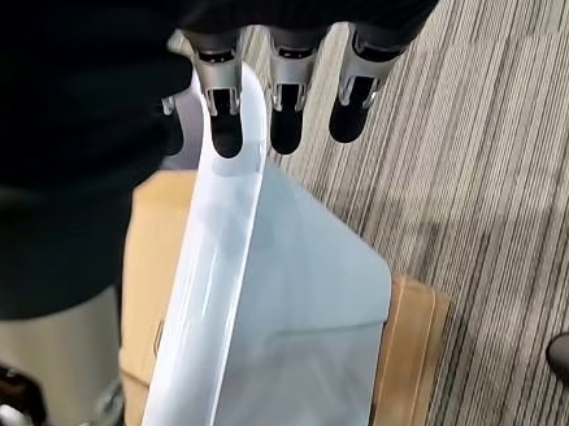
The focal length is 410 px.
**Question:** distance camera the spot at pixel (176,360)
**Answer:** Somewhere near 15.2 cm.

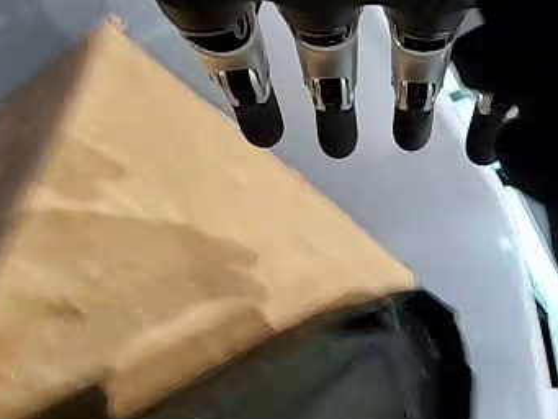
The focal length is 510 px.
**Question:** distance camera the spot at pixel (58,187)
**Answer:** Somewhere near 17.5 cm.

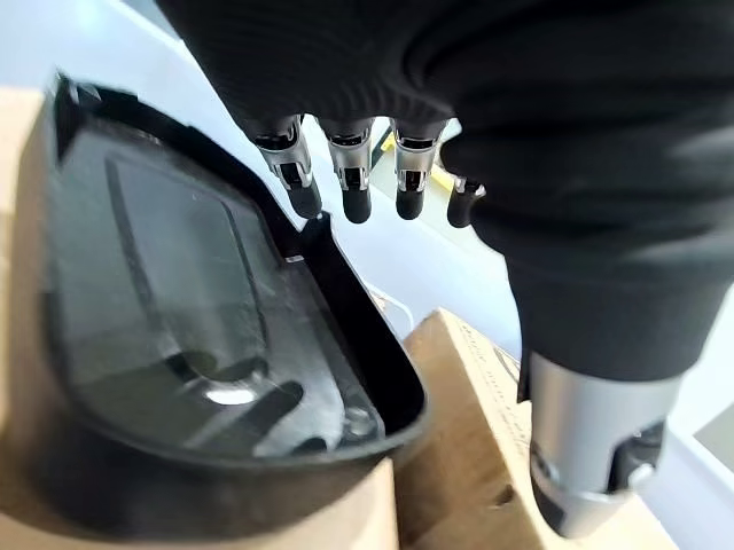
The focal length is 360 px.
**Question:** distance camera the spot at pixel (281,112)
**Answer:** Somewhere near 9.3 cm.

